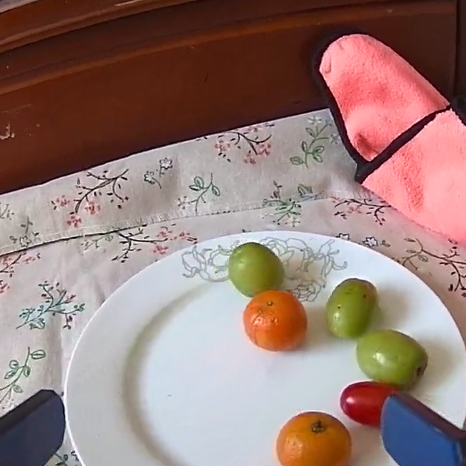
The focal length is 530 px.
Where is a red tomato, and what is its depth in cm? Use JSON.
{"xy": [365, 401], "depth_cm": 22.7}
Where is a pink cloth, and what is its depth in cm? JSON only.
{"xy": [443, 173], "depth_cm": 34.3}
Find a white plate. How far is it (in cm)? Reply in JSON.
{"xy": [159, 400], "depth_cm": 26.4}
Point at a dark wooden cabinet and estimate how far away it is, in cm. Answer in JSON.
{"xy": [159, 67], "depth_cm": 36.5}
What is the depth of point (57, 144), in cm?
39.5
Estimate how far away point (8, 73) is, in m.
0.35
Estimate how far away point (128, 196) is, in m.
0.38
